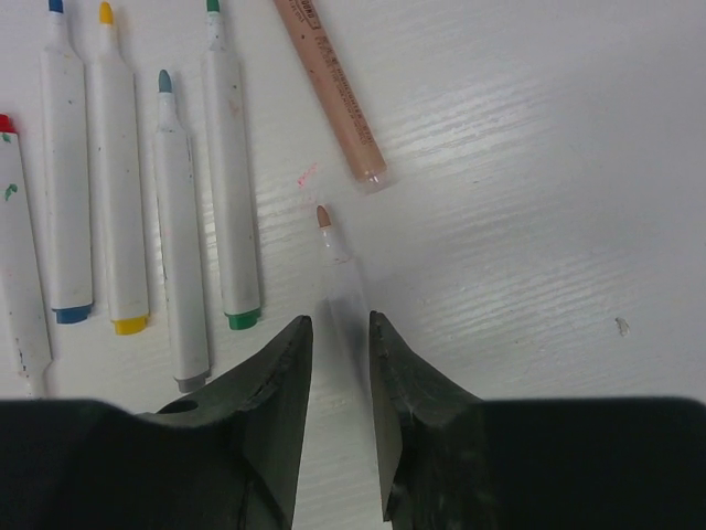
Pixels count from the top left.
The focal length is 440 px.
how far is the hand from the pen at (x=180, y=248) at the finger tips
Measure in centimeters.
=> About 6 centimeters from the pen at (x=180, y=248).
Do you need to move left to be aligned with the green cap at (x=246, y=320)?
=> yes
